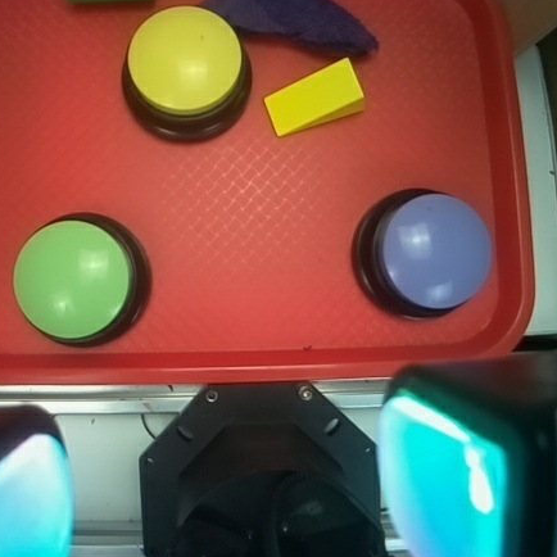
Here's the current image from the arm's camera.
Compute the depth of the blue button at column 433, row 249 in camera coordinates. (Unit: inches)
9.9 inches
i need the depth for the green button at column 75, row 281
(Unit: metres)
0.243 metres
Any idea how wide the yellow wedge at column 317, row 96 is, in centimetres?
3.3 centimetres
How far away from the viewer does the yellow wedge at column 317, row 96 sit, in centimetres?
27.9 centimetres
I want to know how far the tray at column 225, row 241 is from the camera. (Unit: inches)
11.1 inches
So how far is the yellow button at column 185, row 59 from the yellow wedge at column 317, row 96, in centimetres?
9.0 centimetres
